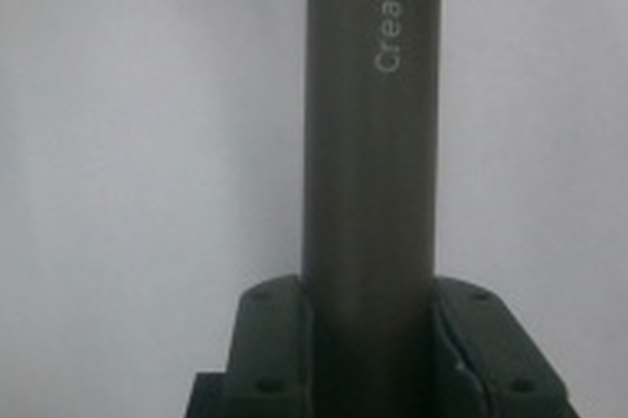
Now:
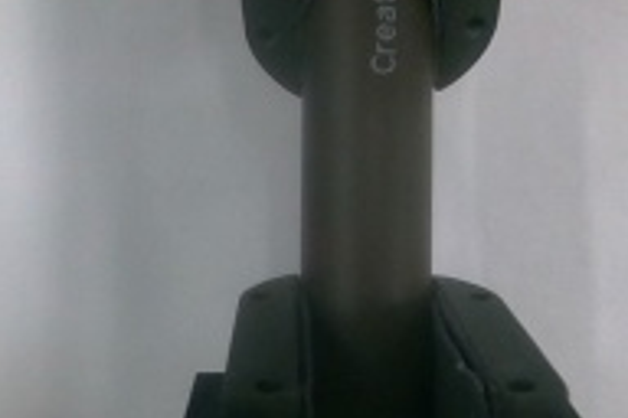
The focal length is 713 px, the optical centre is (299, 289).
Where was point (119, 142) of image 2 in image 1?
[54, 263]
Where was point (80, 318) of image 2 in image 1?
[39, 408]
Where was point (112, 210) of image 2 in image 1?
[56, 315]
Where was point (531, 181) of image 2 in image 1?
hidden
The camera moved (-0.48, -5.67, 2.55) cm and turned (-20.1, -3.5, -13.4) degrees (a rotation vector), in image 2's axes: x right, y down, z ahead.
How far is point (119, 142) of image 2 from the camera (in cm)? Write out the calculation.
Same point in image 1: (54, 263)
Lens distortion: small
With the camera's turn undone = (54, 263) rotated by (20.1, 3.5, 13.4) degrees = (126, -54)
Shift in y = -54 - 142 = -196 px
Pixels from centre = -54 - 289 = -343 px
Depth = (focal length · move down - pixels from centre · move ahead) / shift = (713 · (-5.67) - (-343) · 2.55) / (-196) = (-4042.71 - (-874.65)) / (-196) = -3168.06 / (-196) = 16.2 cm
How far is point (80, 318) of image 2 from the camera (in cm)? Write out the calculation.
Same point in image 1: (39, 408)
Lens distortion: small
With the camera's turn undone = (39, 408) rotated by (20.1, 3.5, 13.4) degrees = (92, 99)
Shift in y = 99 - 318 = -219 px
Pixels from centre = 99 - 289 = -190 px
Depth = (focal length · move down - pixels from centre · move ahead) / shift = (713 · (-5.67) - (-190) · 2.55) / (-219) = (-4042.71 - (-484.5)) / (-219) = -3558.21 / (-219) = 16.2 cm
